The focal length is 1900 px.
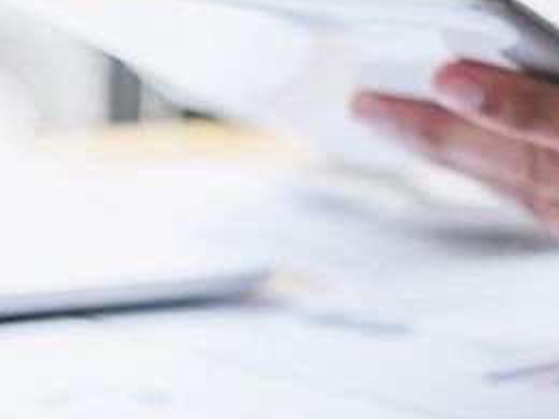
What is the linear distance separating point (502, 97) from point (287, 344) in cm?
16

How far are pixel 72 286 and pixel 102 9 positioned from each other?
0.42ft

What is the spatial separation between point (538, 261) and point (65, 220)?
0.26 metres

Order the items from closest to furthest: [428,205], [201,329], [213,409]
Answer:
1. [213,409]
2. [201,329]
3. [428,205]

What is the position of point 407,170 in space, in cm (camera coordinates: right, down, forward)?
(8, -3, 124)

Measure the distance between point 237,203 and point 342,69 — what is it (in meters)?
0.35

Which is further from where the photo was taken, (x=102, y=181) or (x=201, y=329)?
(x=102, y=181)

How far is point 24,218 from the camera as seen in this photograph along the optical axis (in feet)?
3.46

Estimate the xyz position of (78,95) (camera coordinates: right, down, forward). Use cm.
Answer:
(-39, -22, 383)

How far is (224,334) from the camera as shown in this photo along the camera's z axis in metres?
0.84

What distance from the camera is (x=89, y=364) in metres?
0.78

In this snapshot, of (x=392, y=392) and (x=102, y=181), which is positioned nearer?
(x=392, y=392)

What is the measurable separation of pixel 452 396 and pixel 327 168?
0.55 meters

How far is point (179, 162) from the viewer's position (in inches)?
51.0

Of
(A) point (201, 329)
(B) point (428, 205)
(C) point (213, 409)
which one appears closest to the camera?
(C) point (213, 409)

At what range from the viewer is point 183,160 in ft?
4.28

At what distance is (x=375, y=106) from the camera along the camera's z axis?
0.83 meters

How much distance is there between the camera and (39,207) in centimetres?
109

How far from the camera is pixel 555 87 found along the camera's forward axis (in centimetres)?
73

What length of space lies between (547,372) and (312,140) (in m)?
0.33

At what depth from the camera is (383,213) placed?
3.70 ft

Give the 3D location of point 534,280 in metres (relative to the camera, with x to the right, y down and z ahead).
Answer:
(0.13, 0.04, 0.95)
